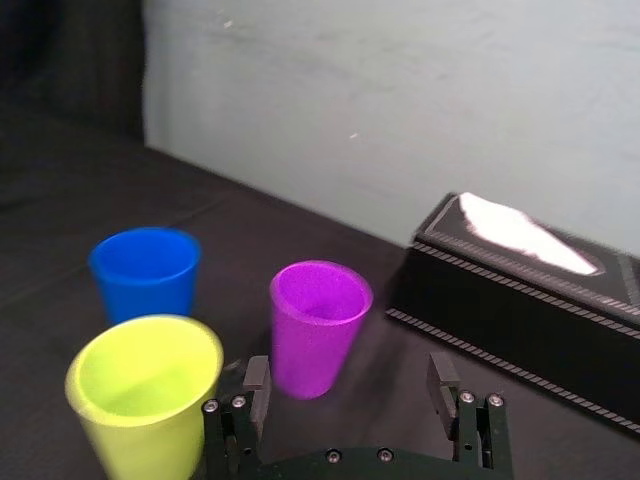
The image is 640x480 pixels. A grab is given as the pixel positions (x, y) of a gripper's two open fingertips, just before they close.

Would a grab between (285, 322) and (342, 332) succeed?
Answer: No

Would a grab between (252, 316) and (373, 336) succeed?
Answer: Yes

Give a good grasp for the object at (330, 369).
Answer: [[254, 310], [373, 337]]

